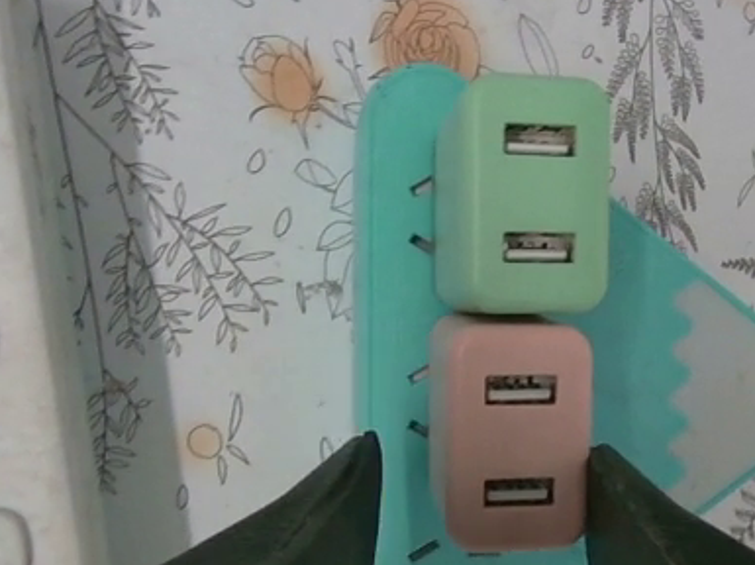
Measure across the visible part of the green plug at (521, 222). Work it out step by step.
Real size: about 3.9 cm
Endpoints: (521, 75), (521, 312)
Apparent size = 312 - 75 = 237 px
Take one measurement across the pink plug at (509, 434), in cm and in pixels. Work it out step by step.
Real size: about 4.0 cm
Endpoints: (509, 322), (509, 550)
Apparent size = 550 - 322 = 228 px
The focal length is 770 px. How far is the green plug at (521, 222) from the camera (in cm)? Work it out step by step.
Depth = focal length * real size / apparent size = 770 * 3.9 / 237 = 12.7 cm
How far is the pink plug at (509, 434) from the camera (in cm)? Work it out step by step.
Depth = focal length * real size / apparent size = 770 * 4.0 / 228 = 13.5 cm
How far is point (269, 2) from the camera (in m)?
0.186
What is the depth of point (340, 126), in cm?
19.4
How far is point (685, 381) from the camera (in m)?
0.187
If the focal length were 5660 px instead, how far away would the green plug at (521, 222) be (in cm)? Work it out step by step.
Depth = focal length * real size / apparent size = 5660 * 3.9 / 237 = 93.1 cm
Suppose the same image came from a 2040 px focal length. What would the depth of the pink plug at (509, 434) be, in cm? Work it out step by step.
Depth = focal length * real size / apparent size = 2040 * 4.0 / 228 = 35.8 cm
